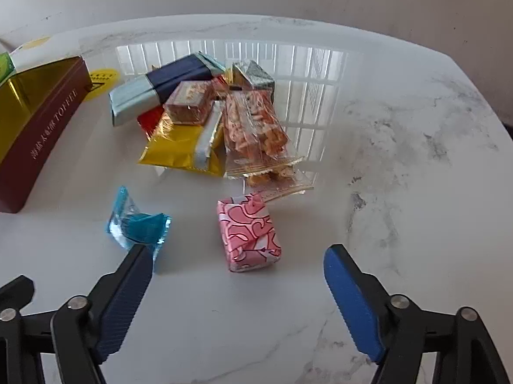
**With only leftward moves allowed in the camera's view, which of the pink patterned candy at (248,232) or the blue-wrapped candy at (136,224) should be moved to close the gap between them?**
The pink patterned candy

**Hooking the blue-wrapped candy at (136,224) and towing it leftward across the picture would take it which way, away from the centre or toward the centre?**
Away from the centre

